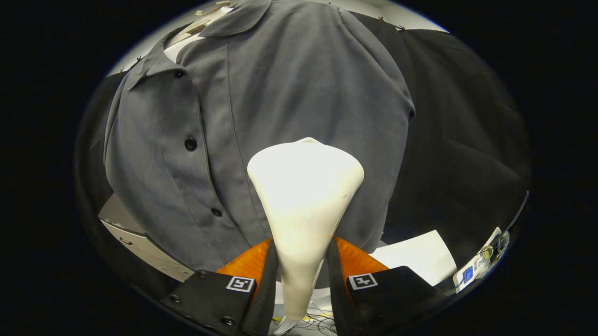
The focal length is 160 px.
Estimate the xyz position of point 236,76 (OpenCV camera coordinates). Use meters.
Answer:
(-0.058, -0.098, 0.115)

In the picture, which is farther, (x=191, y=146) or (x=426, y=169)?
(x=426, y=169)

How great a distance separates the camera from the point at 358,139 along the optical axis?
138 millimetres

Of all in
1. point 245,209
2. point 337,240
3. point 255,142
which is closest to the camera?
point 337,240

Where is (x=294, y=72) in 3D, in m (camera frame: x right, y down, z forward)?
(-0.004, -0.096, 0.114)

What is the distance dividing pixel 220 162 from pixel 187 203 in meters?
0.11

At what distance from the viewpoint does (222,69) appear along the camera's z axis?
111 mm

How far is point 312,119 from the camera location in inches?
5.29

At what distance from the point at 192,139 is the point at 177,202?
12.3 centimetres

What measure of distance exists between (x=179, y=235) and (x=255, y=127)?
10.76 inches

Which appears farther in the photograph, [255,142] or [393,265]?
[393,265]

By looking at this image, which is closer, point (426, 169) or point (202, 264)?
point (202, 264)

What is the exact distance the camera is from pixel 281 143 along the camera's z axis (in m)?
0.14

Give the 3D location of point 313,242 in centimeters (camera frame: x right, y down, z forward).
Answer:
(1.2, 6.9, 11.3)

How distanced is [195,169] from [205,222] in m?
0.10

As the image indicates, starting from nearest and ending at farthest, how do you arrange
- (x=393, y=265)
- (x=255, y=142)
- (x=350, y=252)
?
(x=350, y=252), (x=255, y=142), (x=393, y=265)

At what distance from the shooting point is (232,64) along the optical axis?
4.28 inches

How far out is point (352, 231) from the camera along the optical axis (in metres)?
0.19

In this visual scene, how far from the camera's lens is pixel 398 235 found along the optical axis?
973 mm

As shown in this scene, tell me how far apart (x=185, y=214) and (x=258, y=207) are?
0.445ft

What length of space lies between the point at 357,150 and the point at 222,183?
0.15 m

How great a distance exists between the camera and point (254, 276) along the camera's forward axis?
0.07 m

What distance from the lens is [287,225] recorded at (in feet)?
0.39
